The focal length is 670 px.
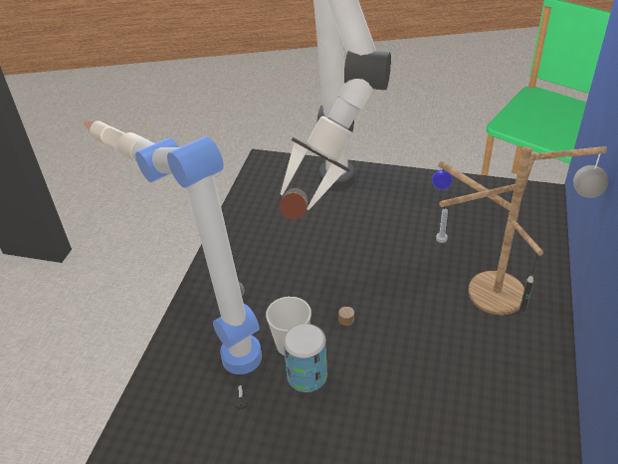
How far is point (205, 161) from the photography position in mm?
974

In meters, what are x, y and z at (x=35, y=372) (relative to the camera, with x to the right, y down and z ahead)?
(-0.974, 0.501, 2.418)

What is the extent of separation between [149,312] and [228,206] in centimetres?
114.5

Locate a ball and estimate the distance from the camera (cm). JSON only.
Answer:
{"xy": [442, 179], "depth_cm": 128.3}

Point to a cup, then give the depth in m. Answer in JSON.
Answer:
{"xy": [287, 318], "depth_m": 1.286}

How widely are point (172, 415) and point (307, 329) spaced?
28.2 cm

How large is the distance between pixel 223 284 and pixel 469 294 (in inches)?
20.86

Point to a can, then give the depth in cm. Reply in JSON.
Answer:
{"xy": [306, 357], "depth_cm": 113.8}

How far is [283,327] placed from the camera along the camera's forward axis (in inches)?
50.95

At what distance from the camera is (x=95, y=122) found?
1249 mm

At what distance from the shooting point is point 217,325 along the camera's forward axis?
118.6 centimetres

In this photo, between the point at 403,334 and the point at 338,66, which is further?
the point at 338,66

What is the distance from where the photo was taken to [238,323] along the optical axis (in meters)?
1.174

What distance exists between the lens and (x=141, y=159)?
1.125m

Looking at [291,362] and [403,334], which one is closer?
[291,362]

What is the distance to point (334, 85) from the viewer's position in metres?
1.430

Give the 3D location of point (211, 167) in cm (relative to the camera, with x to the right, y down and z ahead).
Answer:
(-14.3, -9.4, 98.3)

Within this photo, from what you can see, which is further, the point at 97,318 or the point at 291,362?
the point at 97,318

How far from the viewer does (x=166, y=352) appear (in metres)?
1.291

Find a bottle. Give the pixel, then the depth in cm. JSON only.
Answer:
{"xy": [294, 203], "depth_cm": 121.0}

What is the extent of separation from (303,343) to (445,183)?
1.365 feet
